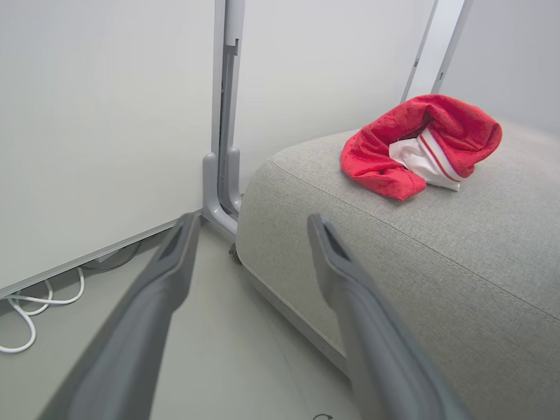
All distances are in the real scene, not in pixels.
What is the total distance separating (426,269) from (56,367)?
60.0cm

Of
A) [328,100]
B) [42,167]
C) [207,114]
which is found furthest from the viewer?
[328,100]

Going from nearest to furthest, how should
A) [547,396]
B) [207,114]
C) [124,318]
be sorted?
[124,318] → [547,396] → [207,114]

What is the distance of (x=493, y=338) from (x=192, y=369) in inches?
17.80

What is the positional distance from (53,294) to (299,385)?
53.3cm

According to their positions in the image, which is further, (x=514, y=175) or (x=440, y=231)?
(x=514, y=175)

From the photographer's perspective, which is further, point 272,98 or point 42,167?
point 272,98

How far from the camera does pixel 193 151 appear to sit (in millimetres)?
668

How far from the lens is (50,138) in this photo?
436 millimetres

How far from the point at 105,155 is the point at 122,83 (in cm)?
13.8

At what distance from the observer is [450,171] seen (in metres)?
0.373

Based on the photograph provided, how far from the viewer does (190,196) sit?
724 mm

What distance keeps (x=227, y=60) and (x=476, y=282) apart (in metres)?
0.615

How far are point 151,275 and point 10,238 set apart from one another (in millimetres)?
574

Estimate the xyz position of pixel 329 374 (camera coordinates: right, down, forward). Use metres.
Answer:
(0.091, 0.303, 0.534)

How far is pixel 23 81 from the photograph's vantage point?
1.236 ft

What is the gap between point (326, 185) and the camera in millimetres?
425

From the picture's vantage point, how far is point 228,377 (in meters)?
0.501

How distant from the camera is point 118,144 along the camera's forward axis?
20.66 inches

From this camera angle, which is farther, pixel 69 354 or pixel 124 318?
pixel 69 354

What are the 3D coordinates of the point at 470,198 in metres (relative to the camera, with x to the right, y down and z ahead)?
(0.254, -0.016, 0.390)

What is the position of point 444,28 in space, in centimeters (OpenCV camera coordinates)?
(71.2, -78.3, 121.5)

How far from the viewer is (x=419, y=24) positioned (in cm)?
118.9
